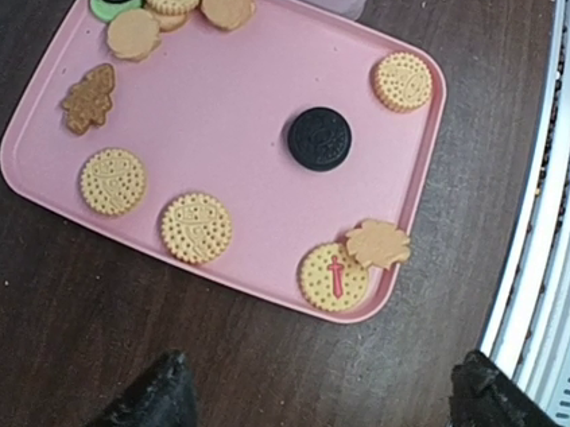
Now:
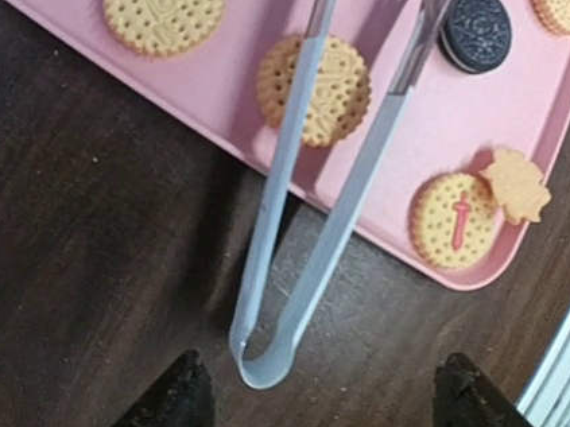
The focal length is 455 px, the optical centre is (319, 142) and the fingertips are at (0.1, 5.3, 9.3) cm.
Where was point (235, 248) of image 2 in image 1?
[185, 317]
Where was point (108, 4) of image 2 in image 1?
[84, 191]
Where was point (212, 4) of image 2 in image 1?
[138, 179]
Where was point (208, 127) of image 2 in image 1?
[153, 249]
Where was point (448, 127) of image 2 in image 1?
[313, 214]
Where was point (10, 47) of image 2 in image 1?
[39, 223]
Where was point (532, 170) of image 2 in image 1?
[389, 230]
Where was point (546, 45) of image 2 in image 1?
[394, 124]
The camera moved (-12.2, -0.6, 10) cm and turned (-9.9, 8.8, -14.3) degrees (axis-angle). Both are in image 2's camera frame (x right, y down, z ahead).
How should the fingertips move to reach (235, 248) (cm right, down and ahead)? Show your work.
In image 1: (185, 317)
Lens distortion: too large to triangulate
Depth by eye ≈ 18.5 cm
Right of the camera = (x - centre x) * depth / focal length = (235 - 319) * 18.5 / 455 = -3.4 cm
Down from the camera = (y - centre y) * depth / focal length = (248 - 142) * 18.5 / 455 = 4.3 cm
From the fingertips = (right, down, depth) - fingertips = (-3.4, 4.3, 18.5) - (0.1, 5.3, 9.3) = (-3.5, -1.0, 9.2) cm
Between the fingers? no
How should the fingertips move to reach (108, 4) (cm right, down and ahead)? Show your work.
In image 1: (84, 191)
Lens distortion: too large to triangulate
Depth by eye ≈ 15.7 cm
Right of the camera ≈ -8.1 cm
Down from the camera ≈ -5.3 cm
From the fingertips = (right, down, depth) - fingertips = (-8.1, -5.3, 15.7) - (0.1, 5.3, 9.3) = (-8.2, -10.6, 6.4) cm
Between the fingers? no
